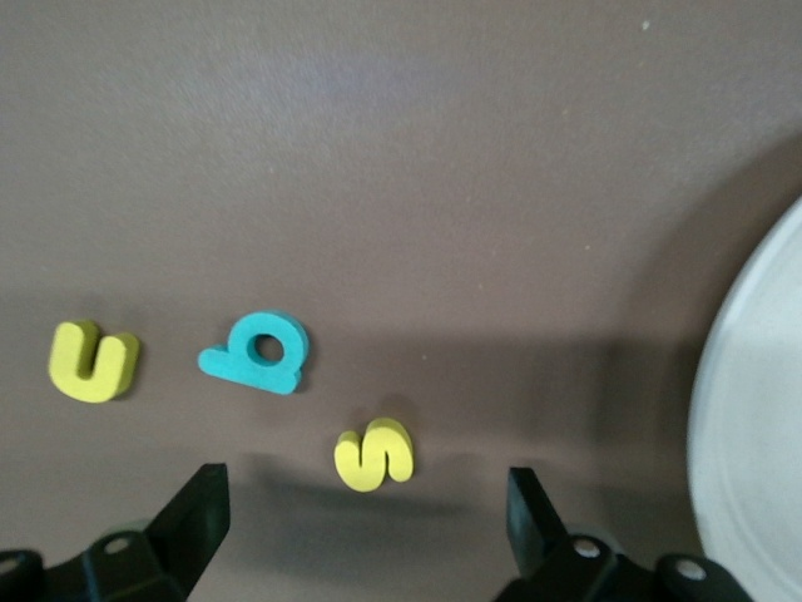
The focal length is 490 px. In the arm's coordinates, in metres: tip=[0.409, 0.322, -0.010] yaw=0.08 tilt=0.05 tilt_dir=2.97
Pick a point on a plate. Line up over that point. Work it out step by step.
Plate: at (744, 427)
Where the gripper would land: (372, 479)
Gap right in the image ≈ 0.119 m
Gap up in the image ≈ 0.020 m
Image right, in the arm's axes = (cos(yaw), sin(yaw)) = (cos(0.08), sin(0.08)) = (0.997, 0.080)
Image up, in the arm's axes = (-sin(yaw), cos(yaw)) = (-0.080, 0.997)
Move = gap right × image right + gap up × image up = 0.119 × (0.997, 0.080) + 0.020 × (-0.080, 0.997) = (0.117, 0.029) m
New position = tip + move = (0.409, 0.322) + (0.117, 0.029) = (0.526, 0.351) m
Distance to move = √(0.117² + 0.029²) = 0.121 m
Lined up before the move (within 0.02 m)? 0.121 ≥ 0.02, so no
